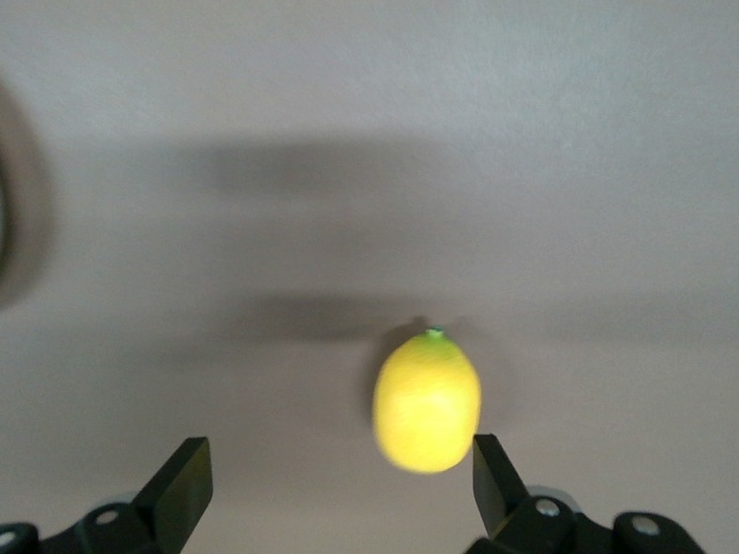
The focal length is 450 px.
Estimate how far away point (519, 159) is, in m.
0.24
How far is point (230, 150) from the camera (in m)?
0.26
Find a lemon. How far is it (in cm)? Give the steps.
Position in the image: (427, 389)
Opposite edges: (427, 330), (427, 472)
Size in pixels = 472 − 330 = 142 px
Physical size ≈ 7.9 cm
Distance from the camera = focal length × physical size ÷ size in pixels = 450 × 7.9 ÷ 142 = 25.0 cm
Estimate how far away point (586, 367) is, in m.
0.28
